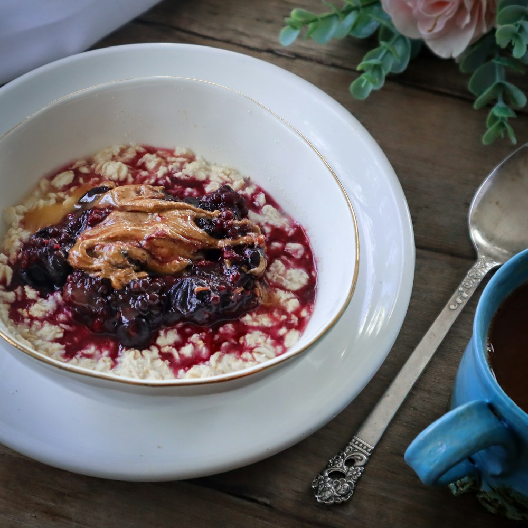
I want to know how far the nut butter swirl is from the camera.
405 millimeters
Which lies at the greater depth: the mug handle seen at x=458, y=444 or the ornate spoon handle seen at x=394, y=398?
the ornate spoon handle
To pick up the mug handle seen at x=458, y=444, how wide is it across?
23 millimeters
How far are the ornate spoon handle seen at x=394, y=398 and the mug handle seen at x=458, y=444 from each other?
78 millimeters
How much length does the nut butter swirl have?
80 millimeters
